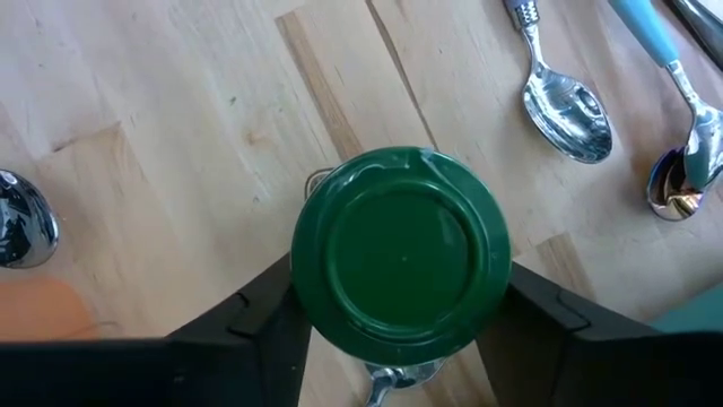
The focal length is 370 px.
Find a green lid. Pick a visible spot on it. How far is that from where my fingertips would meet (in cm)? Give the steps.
Where the fingertips would meet: at (395, 264), depth ~ 10.9 cm
Green lid: at (400, 248), depth ~ 7.4 cm
Forward = object depth - fingertip depth = 7.4 - 10.9 = -3.5 cm
Right of the fingertips ~ -0.2 cm
Down from the fingertips ~ -0.9 cm
Distance = sqrt(forward**2 + right**2 + down**2) = sqrt((-3.5)**2 + (-0.2)**2 + (-0.9)**2) = 3.6 cm
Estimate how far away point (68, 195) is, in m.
0.173
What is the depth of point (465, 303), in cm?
7.3
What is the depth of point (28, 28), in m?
0.170
